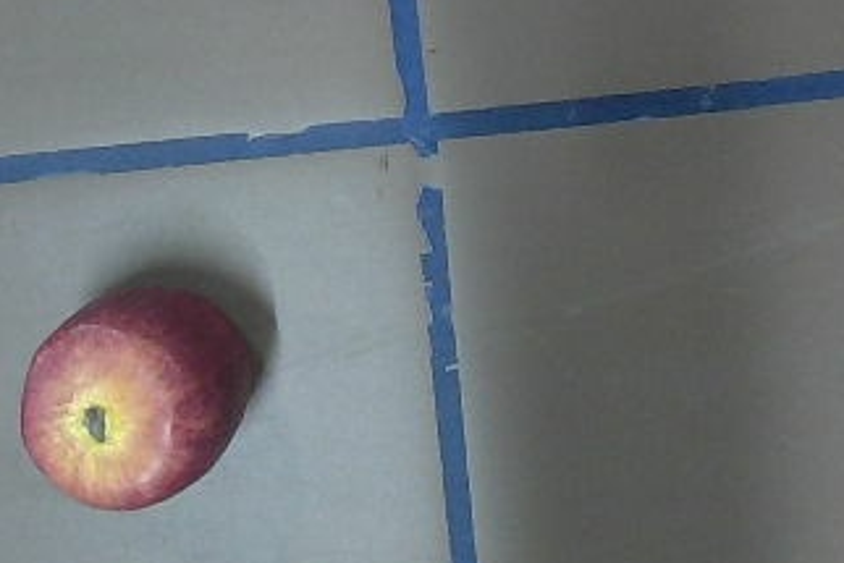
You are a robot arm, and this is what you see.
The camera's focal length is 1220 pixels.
Input: Would you mind estimating how wide the dark maroon-red apple at (137, 391) is? Tell me briefly.
Output: The width of the dark maroon-red apple at (137, 391) is 8.3cm.
